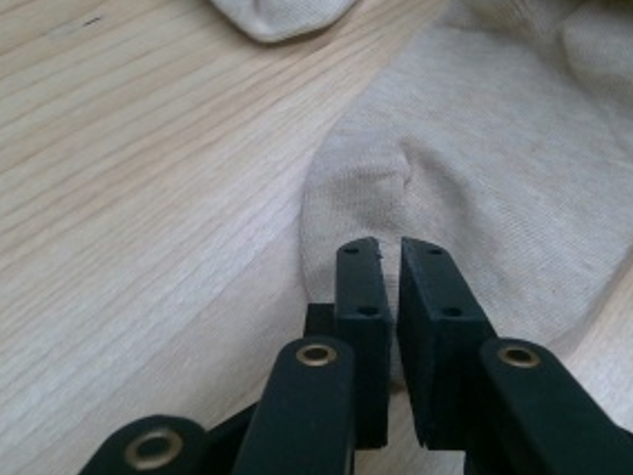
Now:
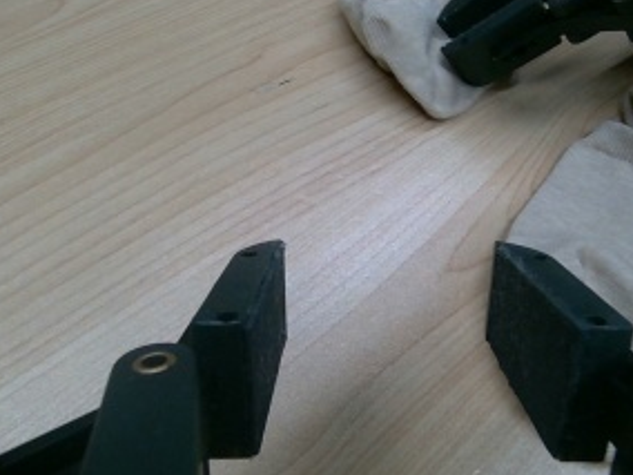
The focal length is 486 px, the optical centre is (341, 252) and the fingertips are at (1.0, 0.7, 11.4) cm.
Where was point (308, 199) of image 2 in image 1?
[109, 192]
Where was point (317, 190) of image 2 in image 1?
[123, 177]
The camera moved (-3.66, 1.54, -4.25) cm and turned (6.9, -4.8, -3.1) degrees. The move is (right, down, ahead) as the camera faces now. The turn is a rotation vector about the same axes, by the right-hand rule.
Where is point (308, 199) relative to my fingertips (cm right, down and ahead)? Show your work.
Same point in image 1: (109, 192)
Lens distortion: small
Corrected for the turn = (109, 192) rotated by (-6.9, 4.8, 3.1) degrees = (161, 241)
Shift in x = 161 - 308 = -147 px
Pixels from centre = 161 - 341 = -180 px
Depth = (focal length × move right - pixels from centre × move ahead) / shift = (486 × (-3.66) - (-180) × (-4.25)) / (-147) = (-1778.76 - 765) / (-147) = -2543.76 / (-147) = 17.3 cm
Right of the camera = (x - centre x) × depth / focal length = (308 - 341) × 17.3 / 486 = -1.2 cm
Down from the camera = (y - centre y) × depth / focal length = (199 - 252) × 17.3 / 486 = -1.9 cm
From the fingertips = (right, down, depth) - fingertips = (-1.2, -1.9, 17.3) - (1.0, 0.7, 11.4) = (-2.2, -2.6, 5.9) cm
Would closing now pinch that exact spot? no
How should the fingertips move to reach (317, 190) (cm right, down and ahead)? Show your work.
Same point in image 1: (123, 177)
Lens distortion: small
Corrected for the turn = (123, 177) rotated by (-6.9, 4.8, 3.1) degrees = (175, 228)
Shift in x = 175 - 317 = -142 px
Pixels from centre = 175 - 341 = -166 px
Depth = (focal length × move right - pixels from centre × move ahead) / shift = (486 × (-3.66) - (-166) × (-4.25)) / (-142) = (-1778.76 - 705.5) / (-142) = -2484.26 / (-142) = 17.5 cm
Right of the camera = (x - centre x) × depth / focal length = (317 - 341) × 17.5 / 486 = -0.9 cm
Down from the camera = (y - centre y) × depth / focal length = (190 - 252) × 17.5 / 486 = -2.2 cm
From the fingertips = (right, down, depth) - fingertips = (-0.9, -2.2, 17.5) - (1.0, 0.7, 11.4) = (-1.9, -2.9, 6.1) cm
Would closing now pinch that exact spot? no
